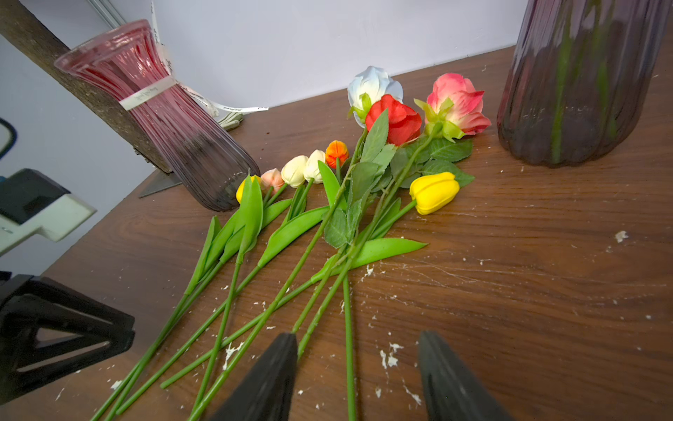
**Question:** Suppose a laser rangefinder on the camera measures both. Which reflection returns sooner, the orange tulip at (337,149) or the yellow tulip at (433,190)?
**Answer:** the yellow tulip

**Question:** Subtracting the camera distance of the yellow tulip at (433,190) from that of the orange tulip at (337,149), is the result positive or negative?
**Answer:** positive

